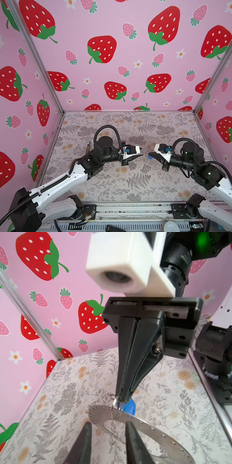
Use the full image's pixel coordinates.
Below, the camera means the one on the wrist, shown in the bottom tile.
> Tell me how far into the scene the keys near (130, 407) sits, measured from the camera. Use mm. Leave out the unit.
148
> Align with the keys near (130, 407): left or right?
right
